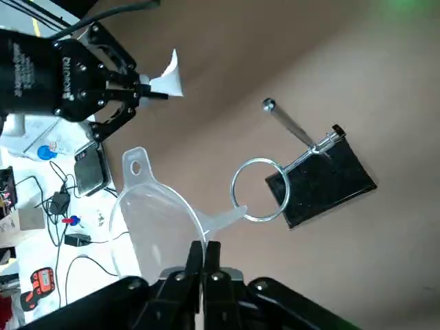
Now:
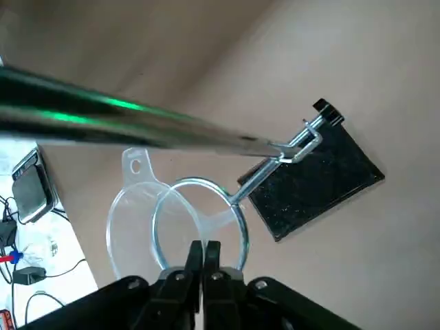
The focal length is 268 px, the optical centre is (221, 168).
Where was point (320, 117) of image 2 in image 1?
[335, 133]
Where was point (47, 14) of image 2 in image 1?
[124, 33]
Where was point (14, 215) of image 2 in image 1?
[69, 189]
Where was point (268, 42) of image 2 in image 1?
[301, 78]
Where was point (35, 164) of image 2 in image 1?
[96, 149]
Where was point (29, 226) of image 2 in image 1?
[81, 200]
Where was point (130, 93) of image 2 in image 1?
[186, 102]
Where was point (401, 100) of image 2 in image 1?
[394, 133]
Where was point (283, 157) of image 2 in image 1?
[312, 149]
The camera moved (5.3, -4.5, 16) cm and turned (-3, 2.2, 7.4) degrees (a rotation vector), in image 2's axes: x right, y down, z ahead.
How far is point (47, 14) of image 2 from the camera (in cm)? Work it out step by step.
Match in image 1: (124, 33)
Lens distortion: small
Without the rotation = (124, 33) rotated by (3, -2.2, -7.4) degrees = (91, 28)
Disparity in x = 91 − 47 = 44 px
Pixels from centre = 91 − 221 = -130 px
Depth = (focal length × move right − pixels from centre × move ahead) / disparity = (268 × 5.3 − (-130) × 16) / 44 = (1420.4 − (-2080)) / 44 = 3500.4 / 44 = 79.6 cm
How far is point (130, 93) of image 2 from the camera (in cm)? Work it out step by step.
Match in image 1: (186, 102)
Lens distortion: small
Without the rotation = (186, 102) rotated by (3, -2.2, -7.4) degrees = (166, 92)
Disparity in x = 166 − 130 = 36 px
Pixels from centre = 166 − 221 = -55 px
Depth = (focal length × move right − pixels from centre × move ahead) / disparity = (268 × 5.3 − (-55) × 16) / 36 = (1420.4 − (-880)) / 36 = 2300.4 / 36 = 63.9 cm
